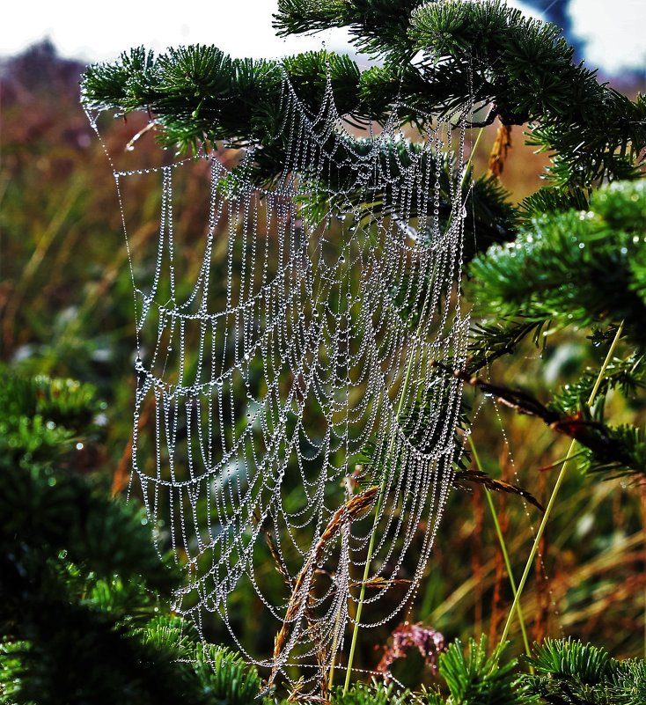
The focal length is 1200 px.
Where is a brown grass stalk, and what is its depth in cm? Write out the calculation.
Position in the image: (315, 557)
Edge pixels: (269, 682), (371, 487)
Span in the image = √((371 − 269)² + (682 − 487)²) = 220 px
Real span ≈ 11.1 cm
Distance from the camera = focal length × real span ÷ span in the image = 1200 × 11.1 ÷ 220 = 60.5 cm
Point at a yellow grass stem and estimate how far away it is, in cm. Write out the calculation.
Position in the image: (555, 490)
Edge pixels: (500, 641), (621, 321)
Span in the image = √((621 − 500)² + (641 − 321)²) = 342 px
Real span ≈ 16.8 cm
Distance from the camera = focal length × real span ÷ span in the image = 1200 × 16.8 ÷ 342 = 58.9 cm
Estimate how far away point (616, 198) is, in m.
0.463
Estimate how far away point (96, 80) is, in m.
0.640
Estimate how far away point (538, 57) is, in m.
0.585
